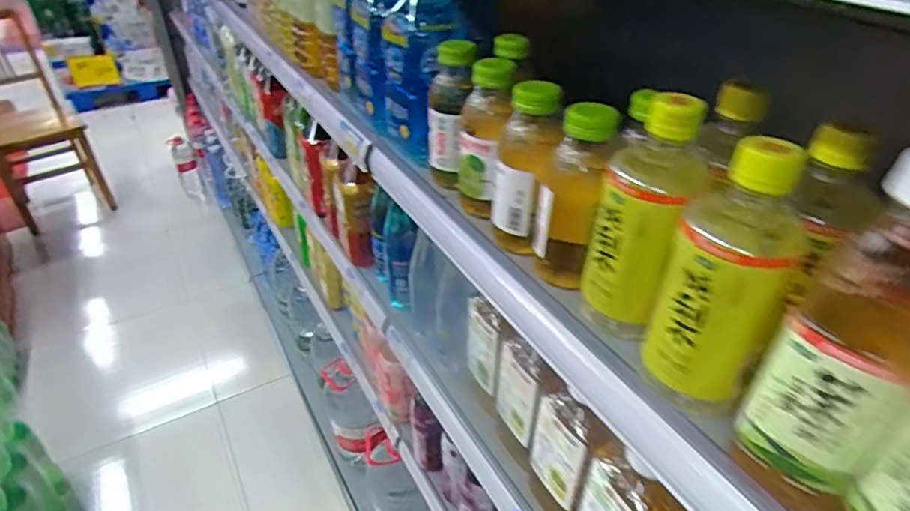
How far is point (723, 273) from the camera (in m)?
0.31
